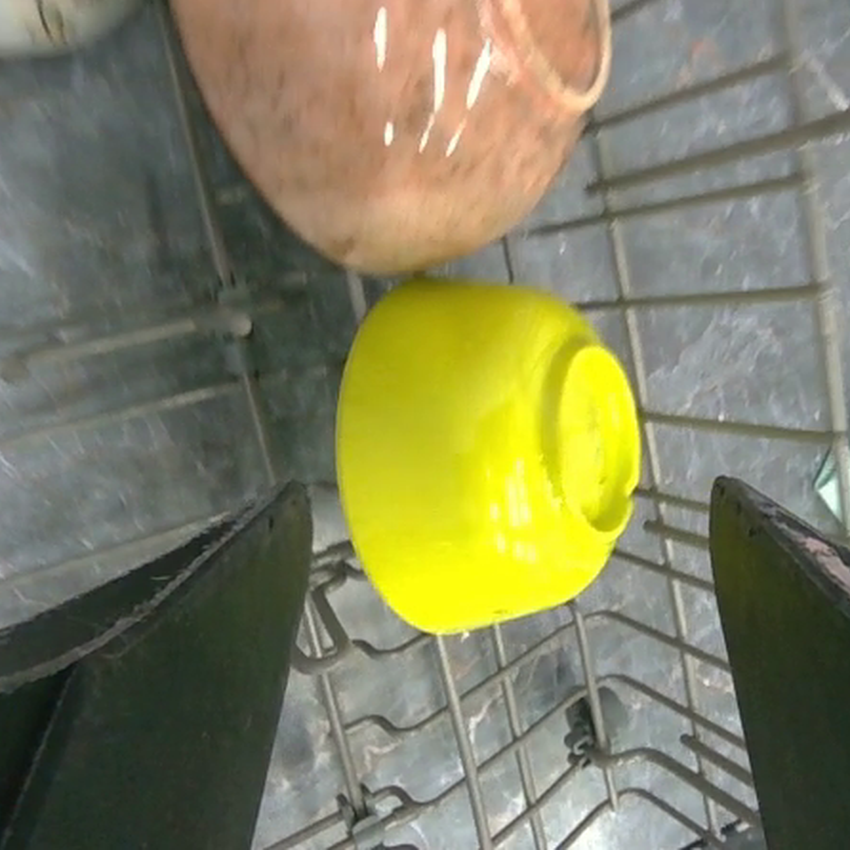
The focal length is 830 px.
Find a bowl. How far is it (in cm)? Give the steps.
Pixel: (483, 450)
Edges: (488, 286), (488, 624)
Size in pixels = 624 - 286 = 338 px
Real size ≈ 9.4 cm
Distance = focal length × real size / size in pixels = 830 × 9.4 / 338 = 23.1 cm
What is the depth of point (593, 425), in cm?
24.3
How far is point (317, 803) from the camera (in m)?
0.322
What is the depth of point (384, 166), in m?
0.187
